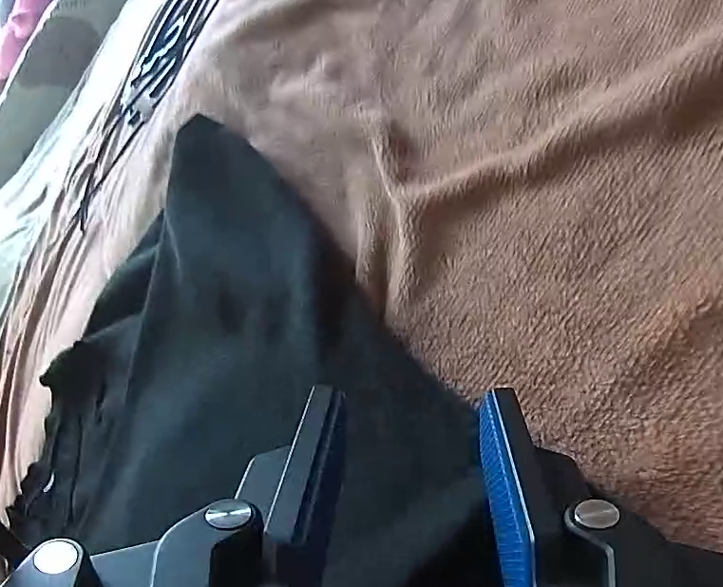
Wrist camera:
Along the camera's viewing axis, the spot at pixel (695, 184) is 130 mm out.
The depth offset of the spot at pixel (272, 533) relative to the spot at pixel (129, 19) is -1112 mm.
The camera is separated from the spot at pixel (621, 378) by 127 mm.
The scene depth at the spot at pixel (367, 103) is 249 mm.
